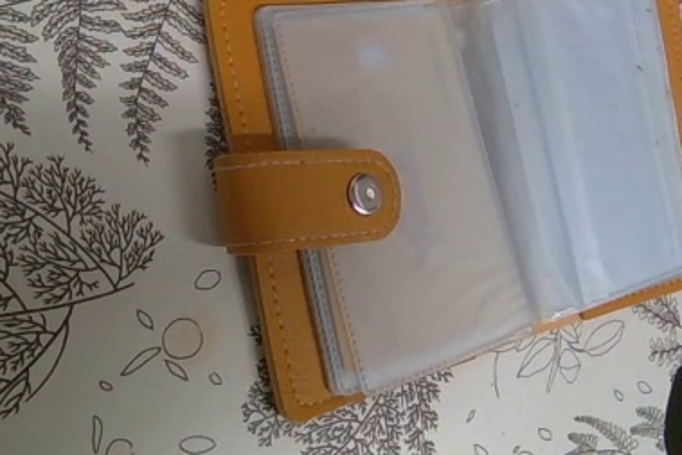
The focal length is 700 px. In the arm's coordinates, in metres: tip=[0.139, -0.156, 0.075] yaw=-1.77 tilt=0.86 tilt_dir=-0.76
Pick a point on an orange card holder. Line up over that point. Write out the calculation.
Orange card holder: at (461, 189)
Where the gripper would land: (163, 371)
Gap right in the image ≈ 0.076 m
Gap up in the image ≈ 0.044 m
Image right, in the arm's axes = (cos(yaw), sin(yaw)) = (cos(-1.77), sin(-1.77)) = (-0.198, -0.980)
Image up, in the arm's axes = (-sin(yaw), cos(yaw)) = (0.980, -0.198)
Move = gap right × image right + gap up × image up = 0.076 × (-0.198, -0.980) + 0.044 × (0.980, -0.198) = (0.028, -0.083) m
Goal = tip + move = (0.139, -0.156) + (0.028, -0.083) = (0.167, -0.239) m
Length of the move = √(0.028² + (-0.083)²) = 0.088 m
Lined up already (within 0.02 m)? 0.088 ≥ 0.02, so no
